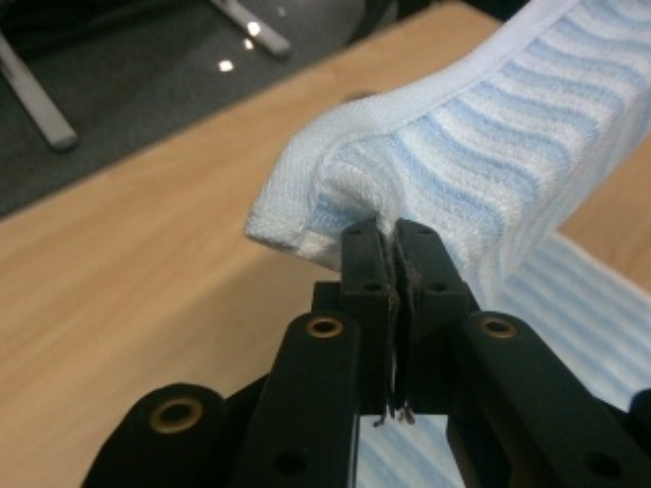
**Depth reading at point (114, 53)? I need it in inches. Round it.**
60

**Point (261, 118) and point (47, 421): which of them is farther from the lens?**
point (261, 118)

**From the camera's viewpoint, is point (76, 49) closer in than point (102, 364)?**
no

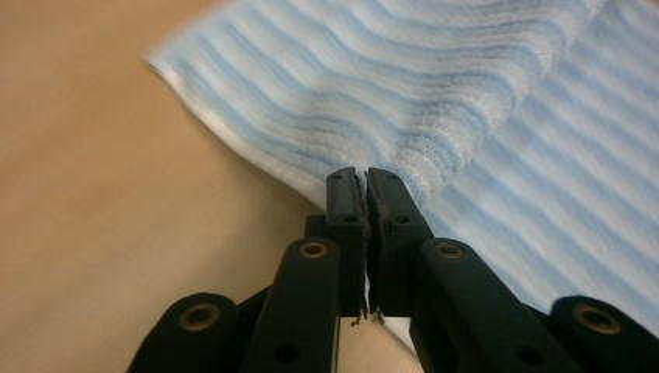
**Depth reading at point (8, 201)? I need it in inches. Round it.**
6

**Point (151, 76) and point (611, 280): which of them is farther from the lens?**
point (151, 76)

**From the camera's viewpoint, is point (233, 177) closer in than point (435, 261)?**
no

